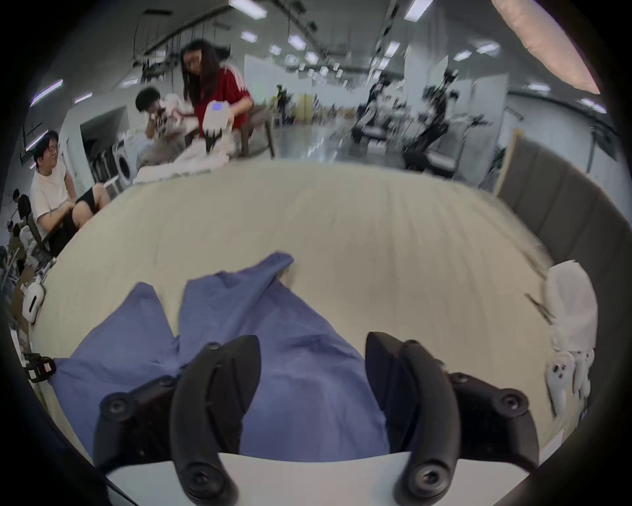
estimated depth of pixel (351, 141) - 3.3 meters.
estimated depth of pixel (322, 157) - 2.5 meters.
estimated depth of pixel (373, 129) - 3.0 meters.
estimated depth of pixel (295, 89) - 4.5 meters.
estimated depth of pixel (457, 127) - 2.1 meters.
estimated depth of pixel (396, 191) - 0.5 meters.
